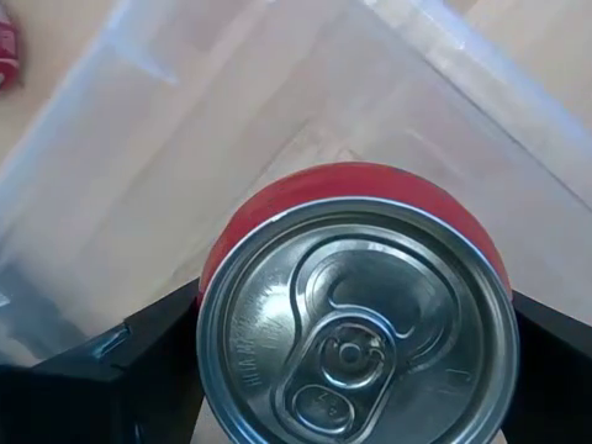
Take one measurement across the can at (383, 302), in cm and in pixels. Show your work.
Physical size ≈ 5.8 cm
Edges: (201, 302), (509, 302)
Apparent size = 509 - 201 = 308 px
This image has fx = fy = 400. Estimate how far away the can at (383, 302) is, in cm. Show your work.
Distance from the camera = focal length · physical size / apparent size = 400 · 5.8 / 308 = 7.5 cm
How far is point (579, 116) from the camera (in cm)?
21.2
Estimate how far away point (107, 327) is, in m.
0.268
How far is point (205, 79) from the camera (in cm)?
23.6
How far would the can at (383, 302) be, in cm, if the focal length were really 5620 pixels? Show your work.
Distance from the camera = focal length · physical size / apparent size = 5620 · 5.8 / 308 = 105.8 cm
